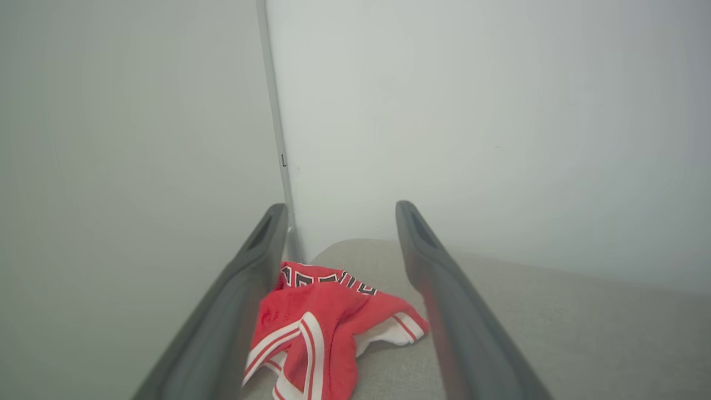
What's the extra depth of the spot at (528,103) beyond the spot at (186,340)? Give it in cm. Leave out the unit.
45.9
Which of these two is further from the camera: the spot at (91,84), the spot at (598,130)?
spot at (598,130)
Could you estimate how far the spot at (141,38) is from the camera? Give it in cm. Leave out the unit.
43.3
